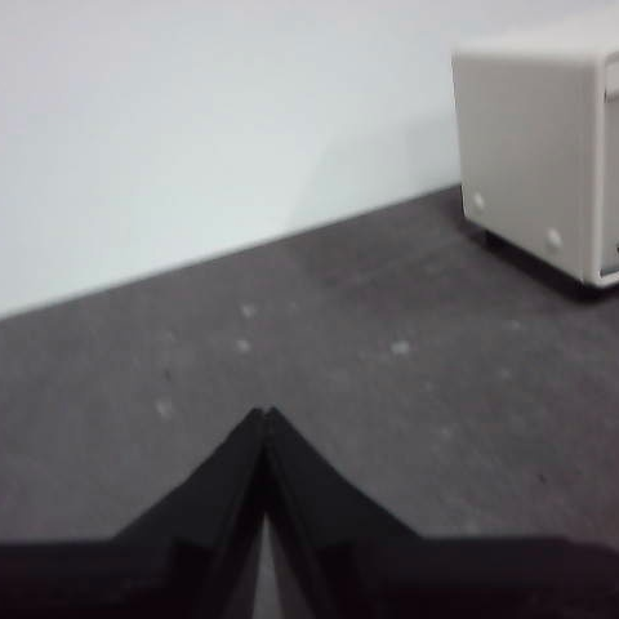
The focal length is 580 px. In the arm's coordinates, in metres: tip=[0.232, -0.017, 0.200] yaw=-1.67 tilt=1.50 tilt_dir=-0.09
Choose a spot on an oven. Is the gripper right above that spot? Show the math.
Oven: at (544, 142)
Where the gripper would land: below the image
Error right in the image ≈ 0.215 m
Error up in the image ≈ 0.373 m
Image right, in the arm's axes = (cos(yaw), sin(yaw)) = (cos(-1.67), sin(-1.67)) = (-0.099, -0.995)
Image up, in the arm's axes = (-sin(yaw), cos(yaw)) = (0.995, -0.099)
Move = error right × image right + error up × image up = 0.215 × (-0.099, -0.995) + 0.373 × (0.995, -0.099) = (0.350, -0.251) m
Goal = tip + move = (0.232, -0.017) + (0.350, -0.251) = (0.582, -0.268) m
Length of the move = √(0.350² + (-0.251)²) = 0.431 m
Lined up (within 0.02 m)? 0.431 ≥ 0.02, so no
